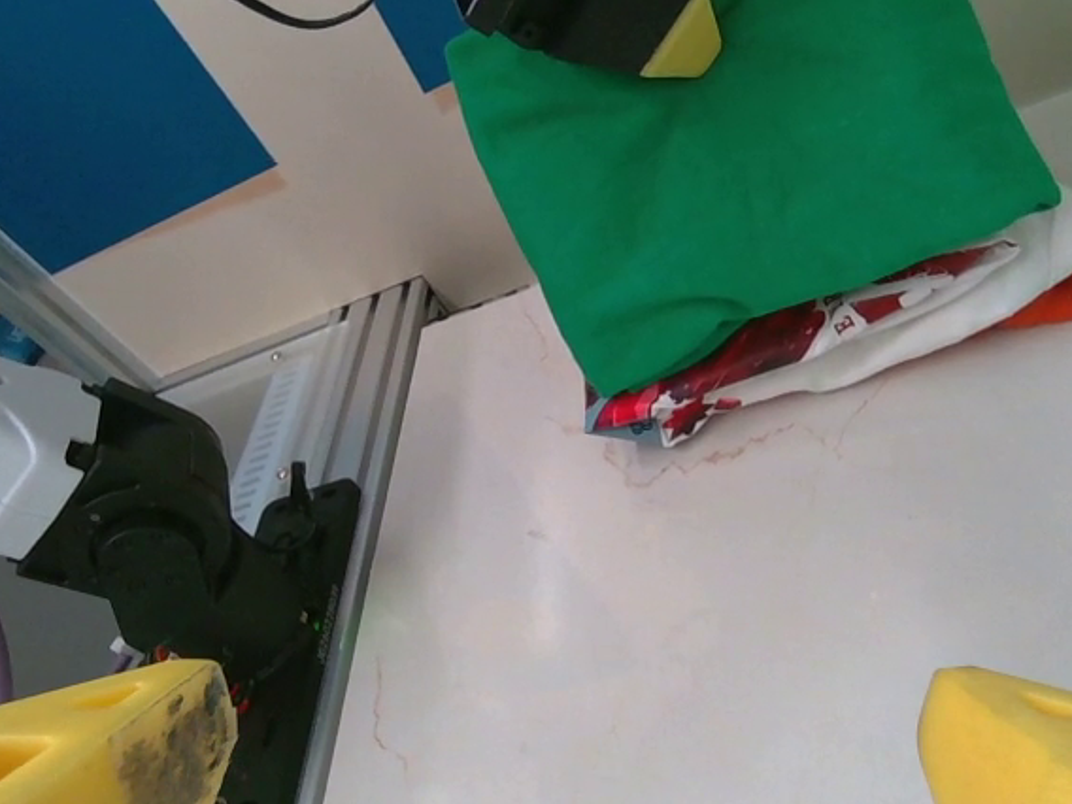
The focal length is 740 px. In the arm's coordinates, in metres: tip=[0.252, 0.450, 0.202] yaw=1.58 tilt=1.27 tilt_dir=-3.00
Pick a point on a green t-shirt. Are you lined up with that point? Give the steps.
Green t-shirt: pixel (759, 189)
Where the gripper would land if it went straight down: below the image
Offset right in the image ~ 0.048 m
Offset up in the image ~ 0.226 m
Image right, in the arm's axes = (cos(yaw), sin(yaw)) = (cos(1.58), sin(1.58)) = (-0.009, 1.000)
Image up, in the arm's axes = (-sin(yaw), cos(yaw)) = (-1.000, -0.009)
Move = offset right * image right + offset up * image up = 0.048 * (-0.009, 1.000) + 0.226 * (-1.000, -0.009) = (-0.226, 0.046) m
New position = tip + move = (0.252, 0.450) + (-0.226, 0.046) = (0.026, 0.496) m
Length of the move = sqrt((-0.226)**2 + 0.046**2) = 0.231 m
Lined up (within 0.02 m)? 0.231 >= 0.02, so no
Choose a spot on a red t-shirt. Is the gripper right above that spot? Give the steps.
Red t-shirt: pixel (814, 351)
Where the gripper would land if it went straight down: below the image
Offset right in the image ~ 0.053 m
Offset up in the image ~ 0.205 m
Image right, in the arm's axes = (cos(yaw), sin(yaw)) = (cos(1.58), sin(1.58)) = (-0.009, 1.000)
Image up, in the arm's axes = (-sin(yaw), cos(yaw)) = (-1.000, -0.009)
Move = offset right * image right + offset up * image up = 0.053 * (-0.009, 1.000) + 0.205 * (-1.000, -0.009) = (-0.205, 0.051) m
New position = tip + move = (0.252, 0.450) + (-0.205, 0.051) = (0.047, 0.501) m
Length of the move = sqrt((-0.205)**2 + 0.051**2) = 0.211 m
Lined up (within 0.02 m)? 0.211 >= 0.02, so no
